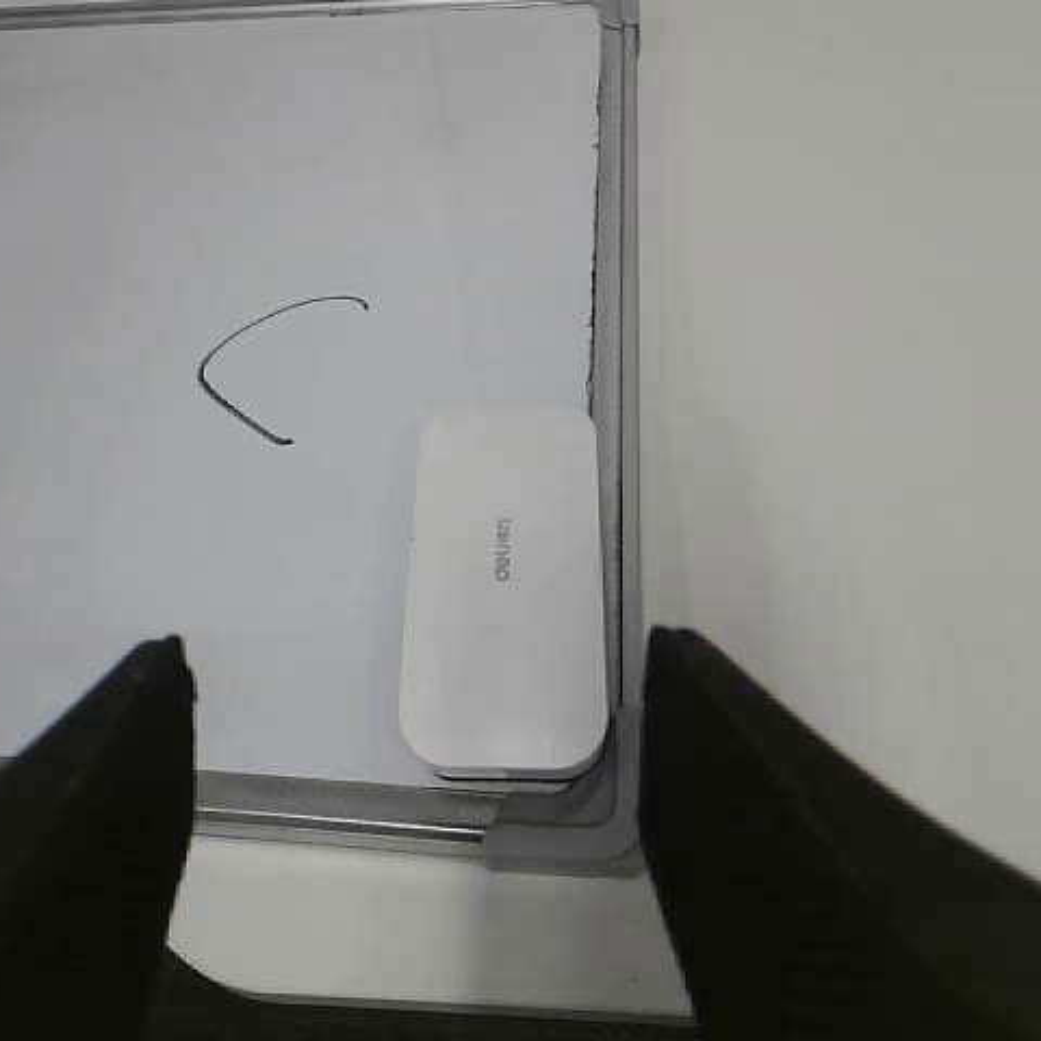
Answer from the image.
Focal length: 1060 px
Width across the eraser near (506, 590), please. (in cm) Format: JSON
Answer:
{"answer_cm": 6.3}
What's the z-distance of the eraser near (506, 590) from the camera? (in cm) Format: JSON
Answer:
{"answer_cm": 33.5}
